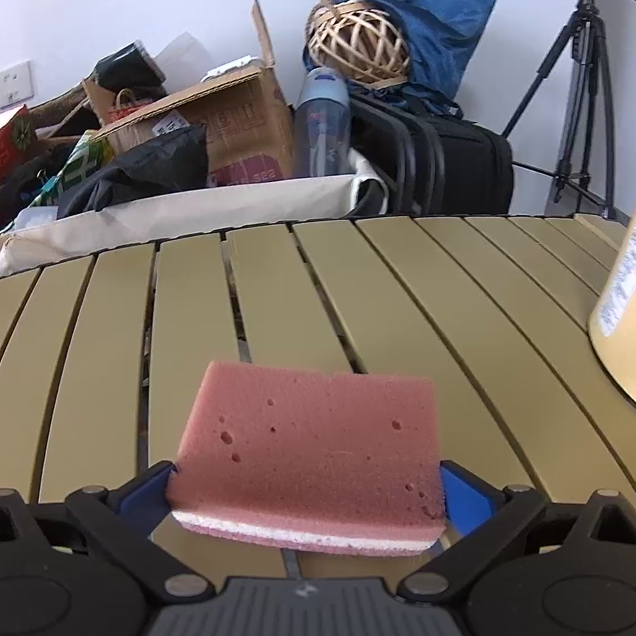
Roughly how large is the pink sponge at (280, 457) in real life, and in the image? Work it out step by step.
Physical size ≈ 9.3 cm
Edge pixels: (178, 449), (438, 470)
Apparent size = √((438 − 178)² + (470 − 449)²) = 261 px
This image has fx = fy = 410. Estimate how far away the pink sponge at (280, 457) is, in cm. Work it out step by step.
Depth = focal length × physical size / apparent size = 410 × 9.3 / 261 = 14.6 cm
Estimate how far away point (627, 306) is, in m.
0.20
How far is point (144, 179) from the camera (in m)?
0.35
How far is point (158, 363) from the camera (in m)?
0.23
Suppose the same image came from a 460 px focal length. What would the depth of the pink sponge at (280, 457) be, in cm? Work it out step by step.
Depth = focal length × physical size / apparent size = 460 × 9.3 / 261 = 16.4 cm
